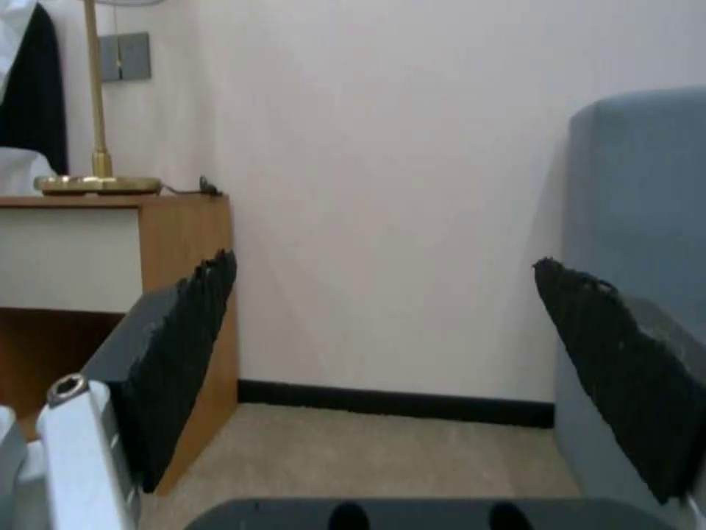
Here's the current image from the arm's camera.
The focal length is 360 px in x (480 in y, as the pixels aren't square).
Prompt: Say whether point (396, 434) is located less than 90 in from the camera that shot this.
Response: Yes.

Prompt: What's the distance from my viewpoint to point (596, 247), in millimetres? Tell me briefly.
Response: The distance from the camera to point (596, 247) is 670 mm.

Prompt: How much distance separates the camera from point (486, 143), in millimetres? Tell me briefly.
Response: In camera coordinates, point (486, 143) has a depth of 851 mm.

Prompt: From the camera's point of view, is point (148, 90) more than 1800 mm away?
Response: No.

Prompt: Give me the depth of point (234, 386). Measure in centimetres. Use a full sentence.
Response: The estimated depth of point (234, 386) from the camera is 98.7 cm.

